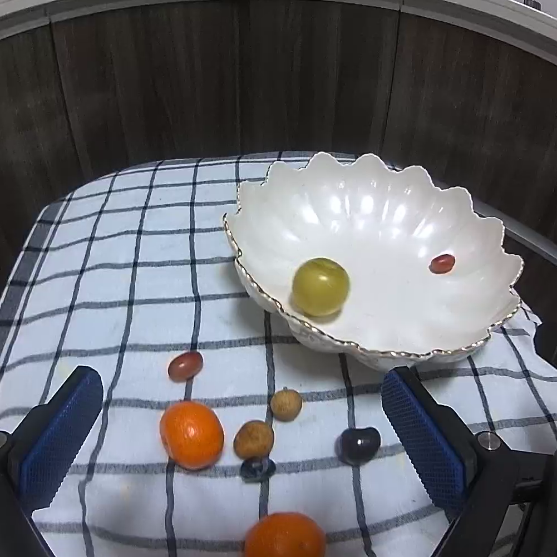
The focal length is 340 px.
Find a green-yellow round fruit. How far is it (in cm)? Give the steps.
Position in the image: (321, 283)
Endpoints: (320, 257), (320, 316)
Size in pixels = 316 - 257 = 59 px
Actual size: about 4.8 cm
Depth = focal length * actual size / size in pixels = 340 * 4.8 / 59 = 27.7 cm
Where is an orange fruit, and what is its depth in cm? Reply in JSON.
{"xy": [284, 550], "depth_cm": 13.3}
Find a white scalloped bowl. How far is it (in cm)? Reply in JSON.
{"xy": [364, 216], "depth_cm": 38.2}
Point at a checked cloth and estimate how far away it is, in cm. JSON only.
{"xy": [123, 278], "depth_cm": 33.0}
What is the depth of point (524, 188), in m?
0.442
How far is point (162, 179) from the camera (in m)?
0.472
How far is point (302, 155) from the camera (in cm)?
51.5
